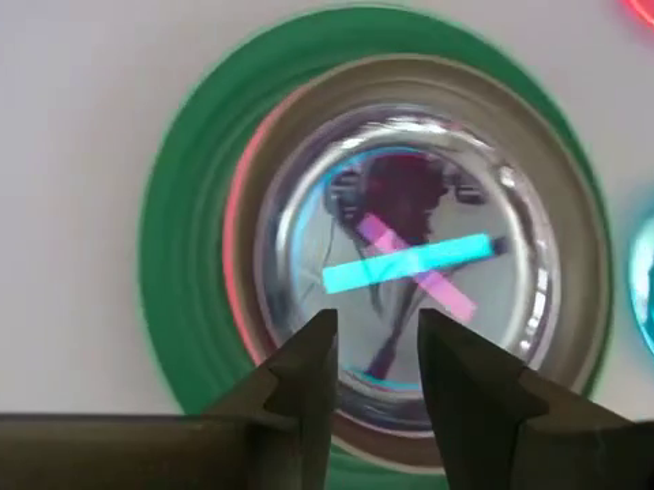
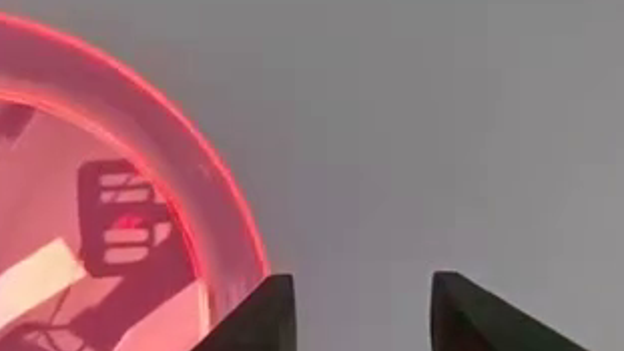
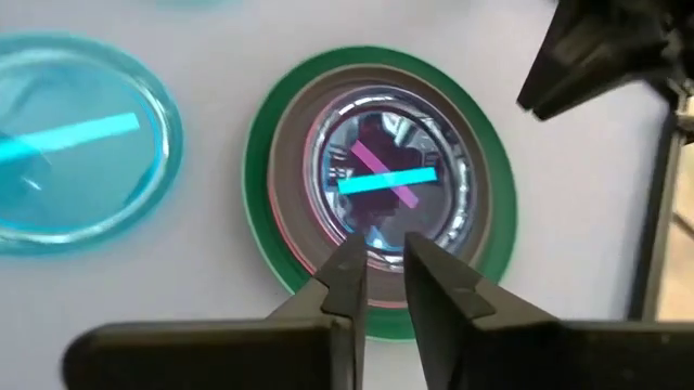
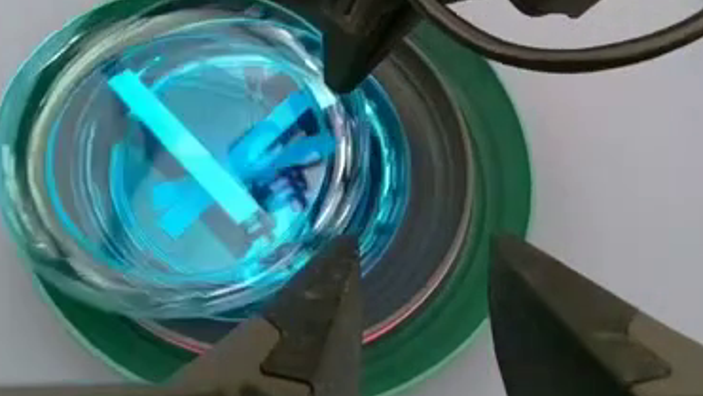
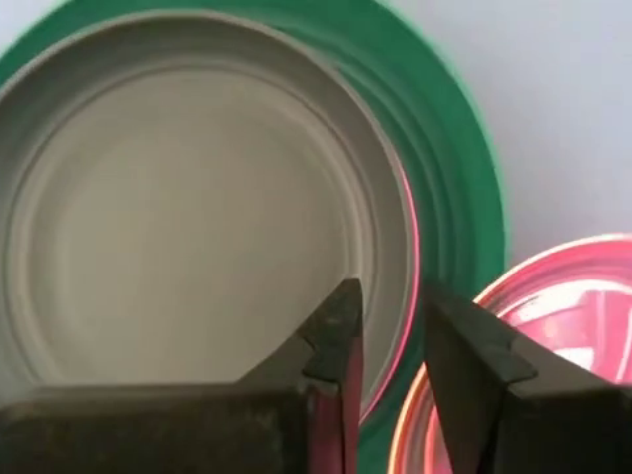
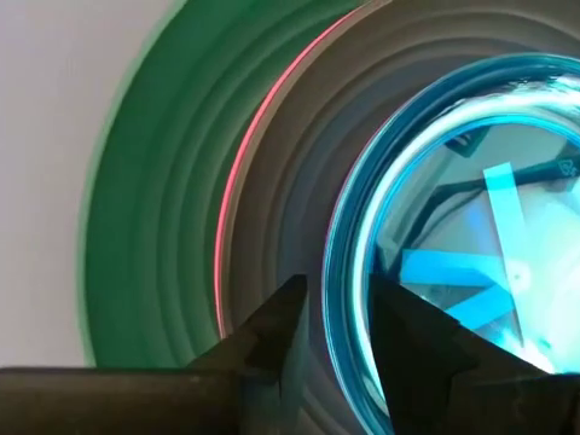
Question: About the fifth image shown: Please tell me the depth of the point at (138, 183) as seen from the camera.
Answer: 20.0 cm

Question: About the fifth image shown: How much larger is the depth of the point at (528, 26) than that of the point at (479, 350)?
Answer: 13.1 cm

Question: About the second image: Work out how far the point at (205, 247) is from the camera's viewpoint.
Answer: 17.6 cm

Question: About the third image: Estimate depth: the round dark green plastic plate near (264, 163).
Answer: 26.7 cm

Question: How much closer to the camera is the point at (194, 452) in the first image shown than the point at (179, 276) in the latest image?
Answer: 8.8 cm

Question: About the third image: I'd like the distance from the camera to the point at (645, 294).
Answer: 41.3 cm

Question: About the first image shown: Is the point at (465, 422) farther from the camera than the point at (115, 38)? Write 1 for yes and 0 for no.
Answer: 0

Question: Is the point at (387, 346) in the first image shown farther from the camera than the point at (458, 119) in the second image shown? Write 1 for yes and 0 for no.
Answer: 1

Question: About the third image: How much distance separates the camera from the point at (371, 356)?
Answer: 28.8 cm

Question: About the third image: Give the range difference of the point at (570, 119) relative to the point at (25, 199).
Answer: 23.0 cm

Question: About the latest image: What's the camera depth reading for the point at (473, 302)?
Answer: 13.4 cm

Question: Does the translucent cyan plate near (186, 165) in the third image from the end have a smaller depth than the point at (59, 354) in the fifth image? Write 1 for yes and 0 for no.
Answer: 0

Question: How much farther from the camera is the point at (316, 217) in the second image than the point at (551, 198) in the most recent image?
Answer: 4.0 cm

